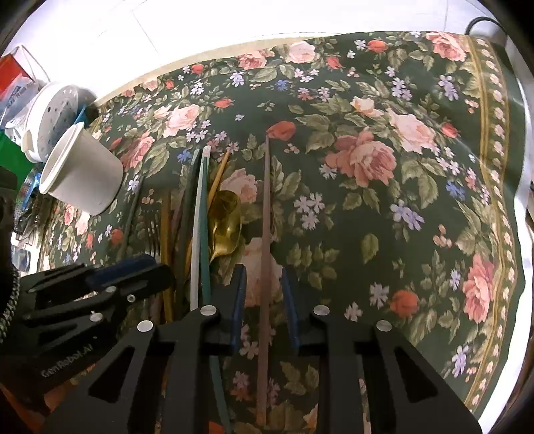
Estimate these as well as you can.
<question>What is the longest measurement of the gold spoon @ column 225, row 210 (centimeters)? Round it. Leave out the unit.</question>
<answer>5</answer>
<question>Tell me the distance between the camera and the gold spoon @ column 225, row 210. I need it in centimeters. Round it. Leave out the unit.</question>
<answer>15</answer>
